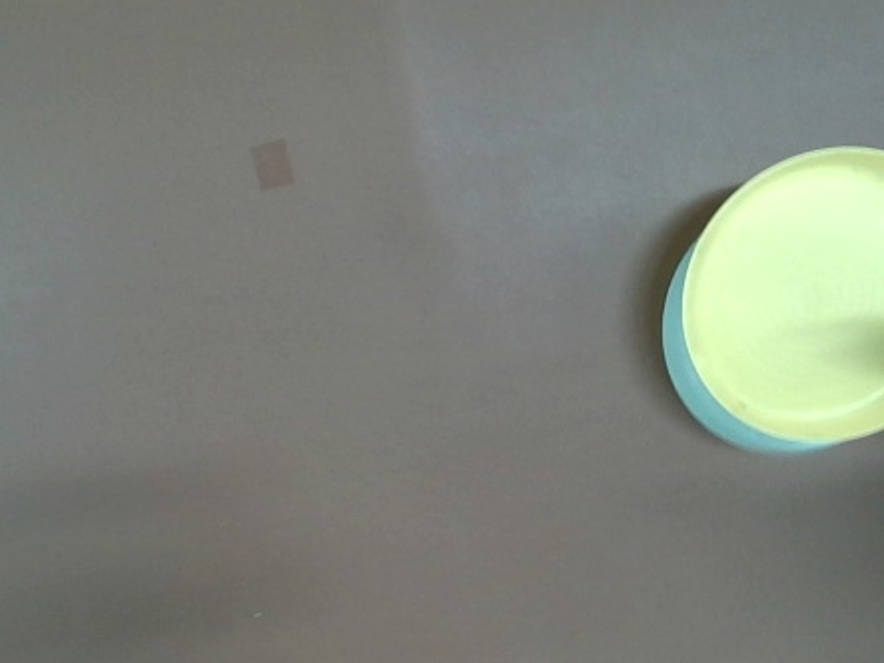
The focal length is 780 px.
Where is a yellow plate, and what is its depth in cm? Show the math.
Position in the image: (831, 268)
Opposite edges: (826, 150), (826, 440)
Size in pixels = 440 - 150 = 290 px
Actual size ≈ 18.6 cm
Distance = focal length * actual size / size in pixels = 780 * 18.6 / 290 = 50.0 cm
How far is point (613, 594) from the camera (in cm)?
55.5
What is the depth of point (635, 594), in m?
0.555
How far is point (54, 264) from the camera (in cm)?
53.0
